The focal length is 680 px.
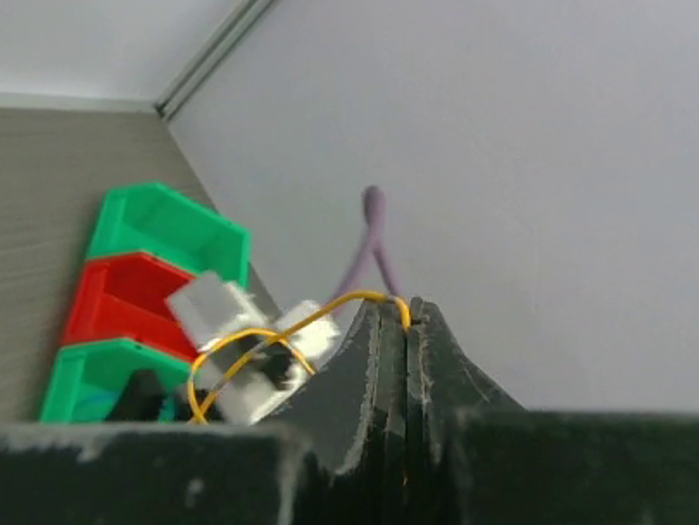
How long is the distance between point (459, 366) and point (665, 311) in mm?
764

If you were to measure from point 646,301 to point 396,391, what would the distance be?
0.776 meters

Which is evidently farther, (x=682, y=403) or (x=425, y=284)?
(x=425, y=284)

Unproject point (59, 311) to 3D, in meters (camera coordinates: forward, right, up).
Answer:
(0.761, -0.309, -0.052)

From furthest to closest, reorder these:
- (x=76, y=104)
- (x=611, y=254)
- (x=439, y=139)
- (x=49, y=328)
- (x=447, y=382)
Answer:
1. (x=76, y=104)
2. (x=439, y=139)
3. (x=611, y=254)
4. (x=49, y=328)
5. (x=447, y=382)

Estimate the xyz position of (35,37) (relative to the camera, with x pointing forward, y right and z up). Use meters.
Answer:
(0.847, -0.380, 0.275)

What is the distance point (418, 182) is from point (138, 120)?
442 mm

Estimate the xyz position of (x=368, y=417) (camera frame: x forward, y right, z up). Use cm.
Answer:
(8.3, 0.2, -1.9)

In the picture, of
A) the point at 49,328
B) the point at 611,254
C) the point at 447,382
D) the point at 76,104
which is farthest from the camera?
the point at 76,104

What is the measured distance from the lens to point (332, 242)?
1008mm

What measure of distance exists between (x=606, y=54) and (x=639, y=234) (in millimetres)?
217

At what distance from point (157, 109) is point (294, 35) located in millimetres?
271

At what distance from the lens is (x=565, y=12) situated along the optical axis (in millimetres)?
782

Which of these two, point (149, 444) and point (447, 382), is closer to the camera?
point (149, 444)

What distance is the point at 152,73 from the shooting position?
1.044m

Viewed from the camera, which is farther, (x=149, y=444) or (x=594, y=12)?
(x=594, y=12)

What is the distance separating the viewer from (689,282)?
755 millimetres

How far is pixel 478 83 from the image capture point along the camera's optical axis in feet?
2.799

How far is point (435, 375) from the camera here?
0.097 meters

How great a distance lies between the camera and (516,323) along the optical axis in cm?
87.6

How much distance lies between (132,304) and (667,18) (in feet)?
2.302

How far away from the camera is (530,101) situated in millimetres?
821

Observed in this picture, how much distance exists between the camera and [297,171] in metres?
1.020
